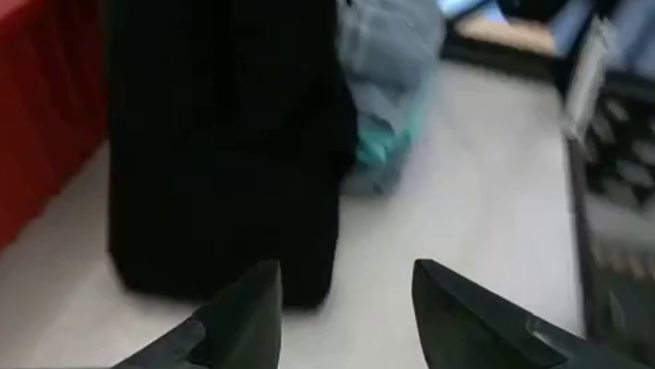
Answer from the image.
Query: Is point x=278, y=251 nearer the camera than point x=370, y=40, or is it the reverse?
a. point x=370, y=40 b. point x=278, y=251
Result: b. point x=278, y=251
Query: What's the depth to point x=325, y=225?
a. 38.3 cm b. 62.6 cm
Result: a. 38.3 cm
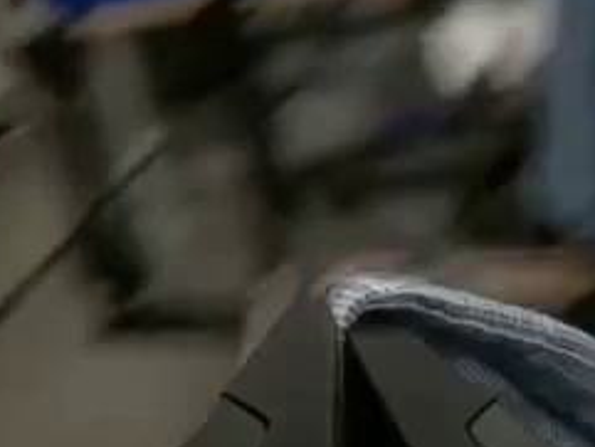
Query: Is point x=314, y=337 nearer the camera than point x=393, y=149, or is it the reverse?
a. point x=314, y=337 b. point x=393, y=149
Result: a. point x=314, y=337
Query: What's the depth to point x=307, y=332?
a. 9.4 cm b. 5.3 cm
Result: a. 9.4 cm
